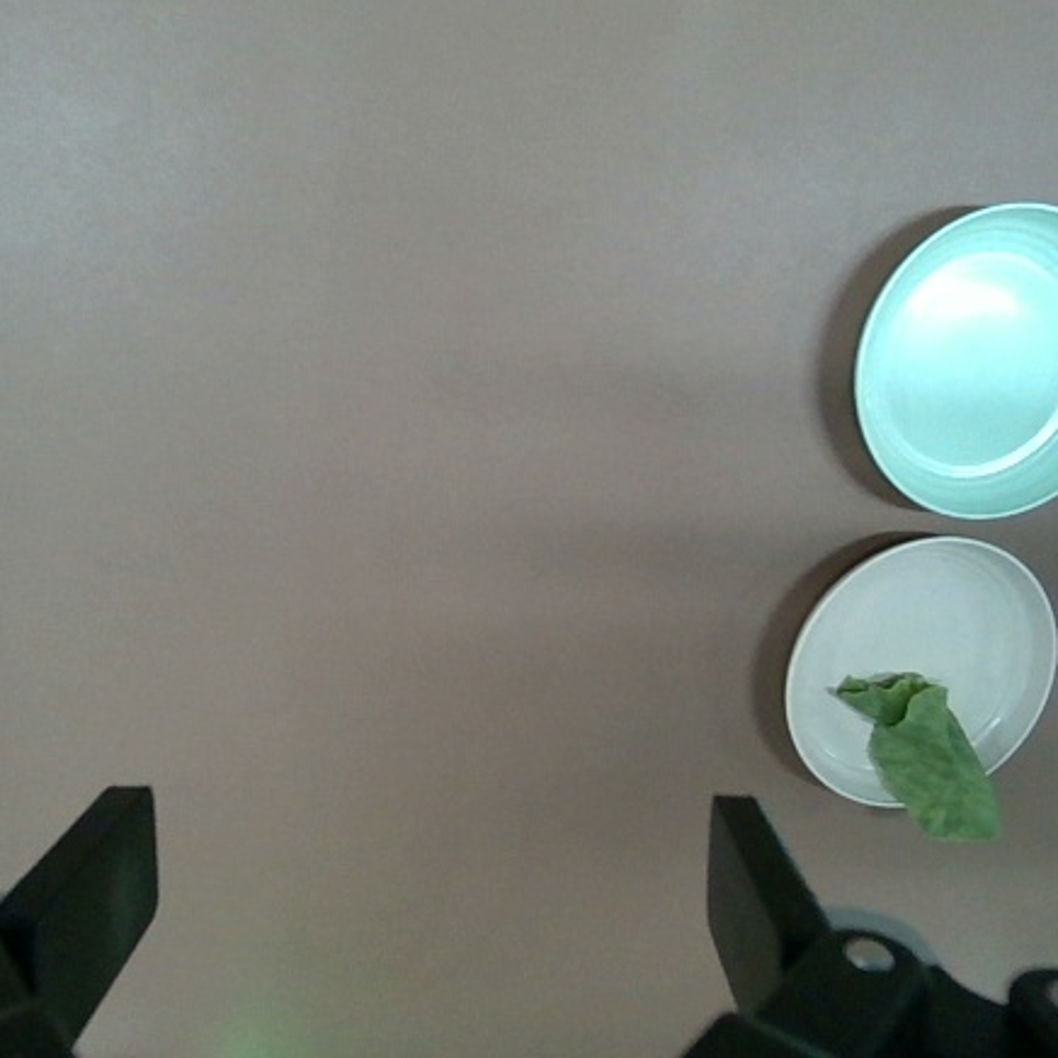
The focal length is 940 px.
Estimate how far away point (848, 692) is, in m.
0.643
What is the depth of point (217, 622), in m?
0.574
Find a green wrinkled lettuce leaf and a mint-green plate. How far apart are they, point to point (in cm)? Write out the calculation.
Green wrinkled lettuce leaf: pixel (918, 748), depth ~ 64.2 cm
Mint-green plate: pixel (1000, 353), depth ~ 60.1 cm
Offset across the image ~ 26.8 cm
Depth offset = 64.2 - 60.1 = 4.1 cm
Distance = sqrt(offset across the image**2 + depth offset**2) = sqrt(26.8**2 + 4.1**2) = 27.1 cm
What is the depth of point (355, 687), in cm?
59.8
